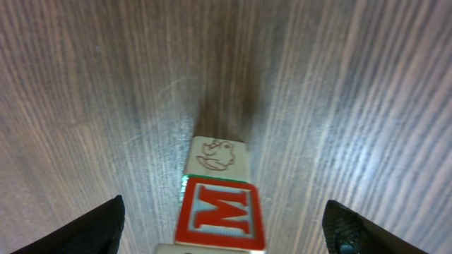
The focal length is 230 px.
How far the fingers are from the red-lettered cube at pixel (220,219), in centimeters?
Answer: 1.4 centimeters
